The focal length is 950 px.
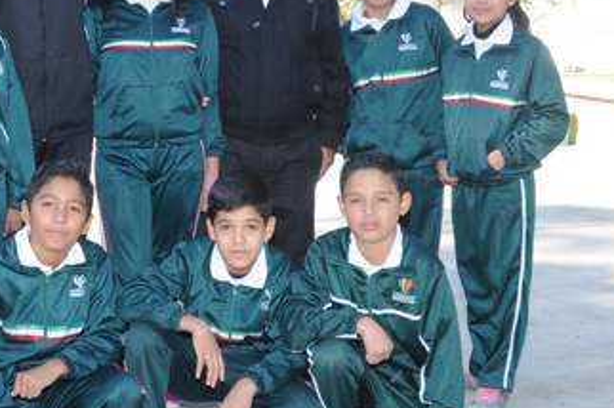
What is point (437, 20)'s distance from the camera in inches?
158

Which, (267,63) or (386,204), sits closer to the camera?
(386,204)

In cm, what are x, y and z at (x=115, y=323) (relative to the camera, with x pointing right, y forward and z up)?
(-66, 325, -41)

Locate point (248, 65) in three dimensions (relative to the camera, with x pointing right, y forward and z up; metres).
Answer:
(-0.24, 3.91, 0.57)

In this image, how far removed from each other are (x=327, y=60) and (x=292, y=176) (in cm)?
51

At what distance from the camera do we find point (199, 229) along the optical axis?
159 inches

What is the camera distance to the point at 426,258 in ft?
11.0

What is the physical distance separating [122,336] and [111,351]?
0.27ft

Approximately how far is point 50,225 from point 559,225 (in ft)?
15.9

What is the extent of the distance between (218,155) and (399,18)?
0.91 metres

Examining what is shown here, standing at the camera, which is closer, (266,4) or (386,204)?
(386,204)

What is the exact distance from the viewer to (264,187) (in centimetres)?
340

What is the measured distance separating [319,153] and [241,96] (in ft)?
1.41

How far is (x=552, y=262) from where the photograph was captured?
611 centimetres

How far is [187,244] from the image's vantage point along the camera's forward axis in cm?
339

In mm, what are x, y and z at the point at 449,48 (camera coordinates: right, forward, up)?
(569, 3978, 633)

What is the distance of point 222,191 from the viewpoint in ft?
10.8

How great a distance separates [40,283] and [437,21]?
6.41ft

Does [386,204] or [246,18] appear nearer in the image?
[386,204]

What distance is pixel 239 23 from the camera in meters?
3.91

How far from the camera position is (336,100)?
4.06 metres
